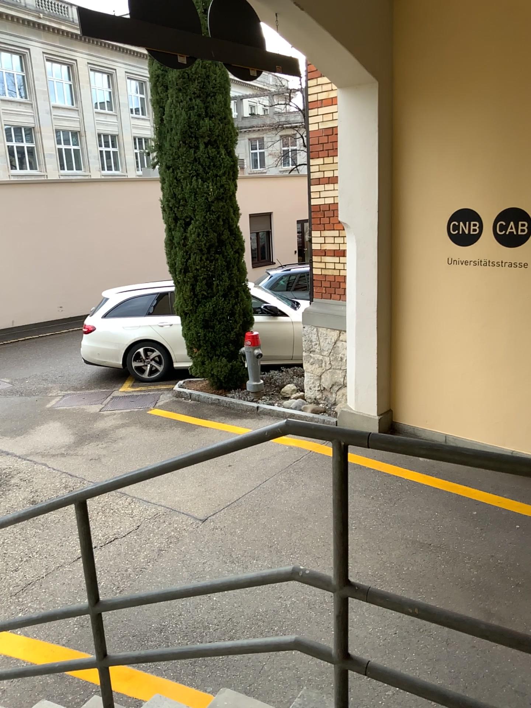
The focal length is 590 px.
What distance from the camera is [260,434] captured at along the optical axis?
66.1 inches

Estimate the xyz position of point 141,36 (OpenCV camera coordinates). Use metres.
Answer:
(-0.73, -1.85, 3.50)

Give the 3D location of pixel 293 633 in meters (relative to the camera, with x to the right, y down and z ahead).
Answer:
(0.16, 1.57, 3.21)

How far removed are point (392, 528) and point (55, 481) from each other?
267cm

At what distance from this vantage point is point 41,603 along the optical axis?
3.71 m

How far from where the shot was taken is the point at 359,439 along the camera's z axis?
1483 mm

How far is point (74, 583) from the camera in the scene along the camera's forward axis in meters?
3.95

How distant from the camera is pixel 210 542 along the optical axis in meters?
4.27

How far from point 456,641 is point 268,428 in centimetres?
241

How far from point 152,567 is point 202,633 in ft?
2.61

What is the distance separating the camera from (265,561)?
399 cm

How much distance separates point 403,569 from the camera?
3844 millimetres

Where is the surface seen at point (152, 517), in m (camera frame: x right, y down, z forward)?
(-0.90, 1.36, 4.68)

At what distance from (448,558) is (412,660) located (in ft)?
3.15

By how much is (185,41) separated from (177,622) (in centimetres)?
358

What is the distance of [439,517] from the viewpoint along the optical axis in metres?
4.44

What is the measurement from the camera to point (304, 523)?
445cm
